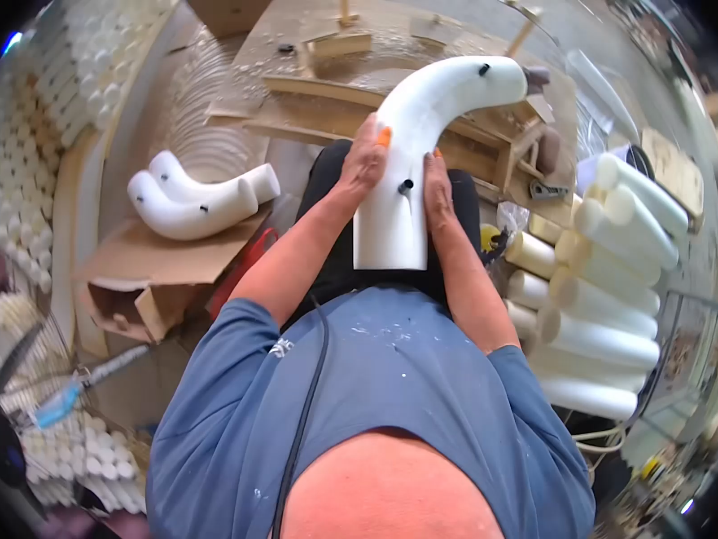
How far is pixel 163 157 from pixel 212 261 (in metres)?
0.637

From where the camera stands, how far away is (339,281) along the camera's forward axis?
18.11 inches

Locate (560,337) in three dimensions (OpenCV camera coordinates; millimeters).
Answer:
(672, 221, 719)

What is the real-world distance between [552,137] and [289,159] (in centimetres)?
93.0

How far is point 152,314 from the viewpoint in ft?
2.070

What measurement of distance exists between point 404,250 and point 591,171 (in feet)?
4.396

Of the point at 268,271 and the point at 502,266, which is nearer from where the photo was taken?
the point at 268,271

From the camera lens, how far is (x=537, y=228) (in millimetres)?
960

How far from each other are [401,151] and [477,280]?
0.242 meters

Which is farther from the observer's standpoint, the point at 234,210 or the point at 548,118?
the point at 234,210

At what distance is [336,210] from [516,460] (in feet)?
1.188

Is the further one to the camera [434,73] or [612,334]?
[612,334]

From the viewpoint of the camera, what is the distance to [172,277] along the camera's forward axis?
632 millimetres

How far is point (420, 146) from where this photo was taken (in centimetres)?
43.3

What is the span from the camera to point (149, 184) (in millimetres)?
805

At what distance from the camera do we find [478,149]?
622 millimetres

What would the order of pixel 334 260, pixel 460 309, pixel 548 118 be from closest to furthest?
pixel 460 309 → pixel 334 260 → pixel 548 118

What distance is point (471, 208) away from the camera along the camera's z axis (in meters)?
0.521

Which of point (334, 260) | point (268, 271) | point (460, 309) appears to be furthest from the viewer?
point (334, 260)

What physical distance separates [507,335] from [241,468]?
378mm

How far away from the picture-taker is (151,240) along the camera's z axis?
0.802 meters

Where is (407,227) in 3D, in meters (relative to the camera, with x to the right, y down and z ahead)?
(0.077, -0.067, 0.427)

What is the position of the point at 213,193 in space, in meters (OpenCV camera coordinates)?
(-0.462, -0.244, 0.765)
